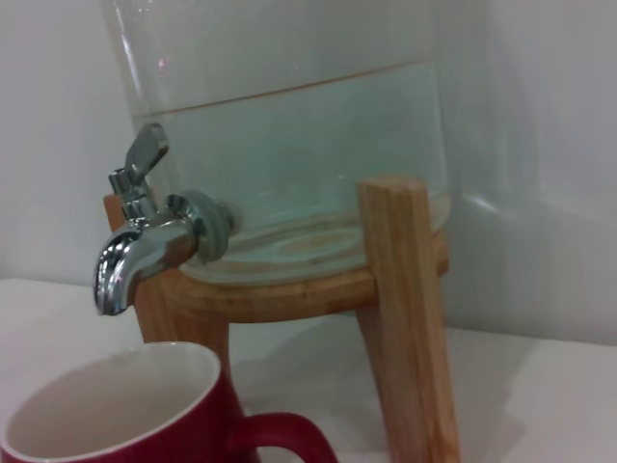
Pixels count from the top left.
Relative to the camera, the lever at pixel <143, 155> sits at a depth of 214 mm.
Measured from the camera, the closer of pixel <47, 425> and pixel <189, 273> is pixel <47, 425>.
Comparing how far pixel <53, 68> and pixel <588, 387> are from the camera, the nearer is pixel <588, 387>.
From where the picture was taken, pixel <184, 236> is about 245 mm away.
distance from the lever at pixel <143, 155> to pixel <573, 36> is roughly 232 mm
